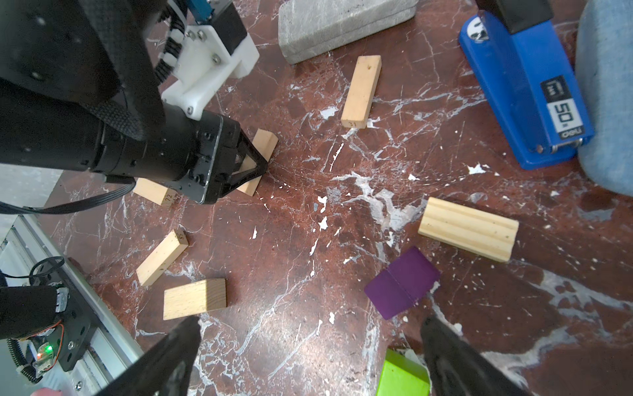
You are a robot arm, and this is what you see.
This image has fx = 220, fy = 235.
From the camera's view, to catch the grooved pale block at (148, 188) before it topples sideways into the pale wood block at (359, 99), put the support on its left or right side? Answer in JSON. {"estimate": "right"}
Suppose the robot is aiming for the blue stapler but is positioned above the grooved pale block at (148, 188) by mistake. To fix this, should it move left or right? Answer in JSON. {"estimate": "right"}
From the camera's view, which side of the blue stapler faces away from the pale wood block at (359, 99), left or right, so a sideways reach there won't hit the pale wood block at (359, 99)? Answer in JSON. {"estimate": "right"}
